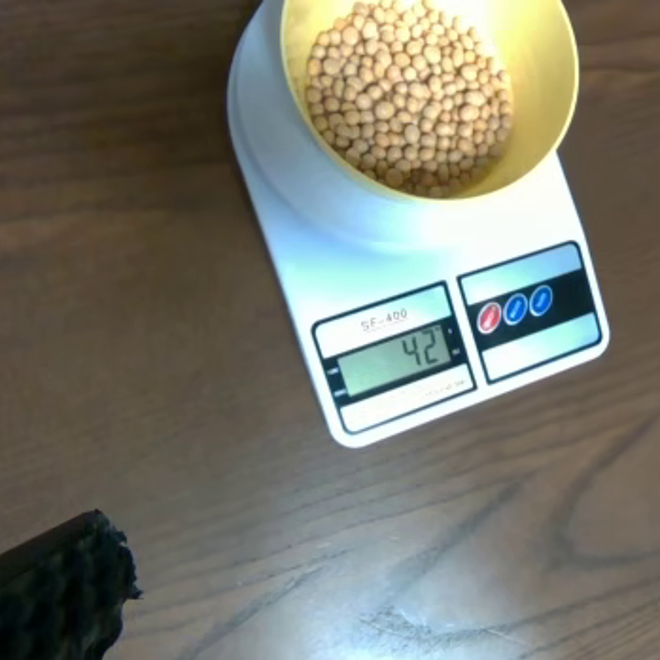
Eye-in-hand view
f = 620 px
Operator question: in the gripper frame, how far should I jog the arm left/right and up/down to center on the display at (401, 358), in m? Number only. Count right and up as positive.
-0.009, -0.063
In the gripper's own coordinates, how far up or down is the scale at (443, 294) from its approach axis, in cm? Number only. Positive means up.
-3.7
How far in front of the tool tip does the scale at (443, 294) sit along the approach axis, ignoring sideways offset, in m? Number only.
0.203
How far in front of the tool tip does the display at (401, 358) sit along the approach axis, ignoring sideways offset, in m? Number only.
0.186
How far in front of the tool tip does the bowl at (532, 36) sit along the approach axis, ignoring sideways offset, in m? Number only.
0.225
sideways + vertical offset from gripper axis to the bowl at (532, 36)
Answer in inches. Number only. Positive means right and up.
1.9, 2.9
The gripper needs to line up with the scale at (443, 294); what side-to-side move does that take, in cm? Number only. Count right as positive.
1.1
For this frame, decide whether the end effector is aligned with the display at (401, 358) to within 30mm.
no
